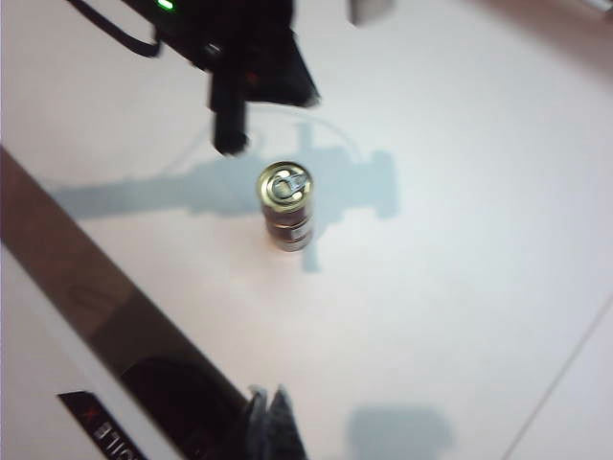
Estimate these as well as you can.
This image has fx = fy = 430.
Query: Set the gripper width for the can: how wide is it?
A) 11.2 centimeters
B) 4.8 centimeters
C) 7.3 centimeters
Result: B)
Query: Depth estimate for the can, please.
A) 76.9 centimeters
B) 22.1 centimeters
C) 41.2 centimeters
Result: C)
